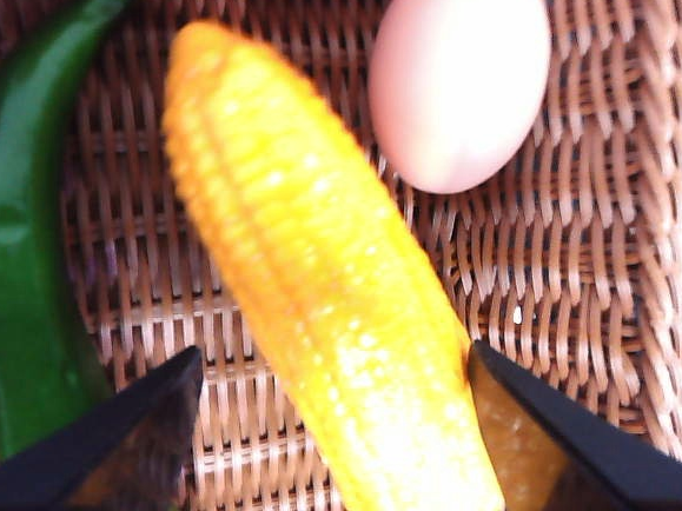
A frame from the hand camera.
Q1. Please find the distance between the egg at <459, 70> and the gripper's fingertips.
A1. 7.4 cm.

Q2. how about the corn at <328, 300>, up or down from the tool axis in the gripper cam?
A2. Shift up, then it points at the corn at <328, 300>.

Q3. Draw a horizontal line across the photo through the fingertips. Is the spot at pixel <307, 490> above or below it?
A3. In the photo, the spot at pixel <307, 490> is below the fingertips.

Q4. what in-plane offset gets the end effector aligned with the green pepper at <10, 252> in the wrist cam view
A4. Correction is 6.9 cm to the left and 2.7 cm up.

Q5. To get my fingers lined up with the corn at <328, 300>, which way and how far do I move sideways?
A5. Approximately 0.3 cm to the left.

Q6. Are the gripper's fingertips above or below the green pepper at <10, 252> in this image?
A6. The gripper's fingertips appear below the green pepper at <10, 252> in the image.

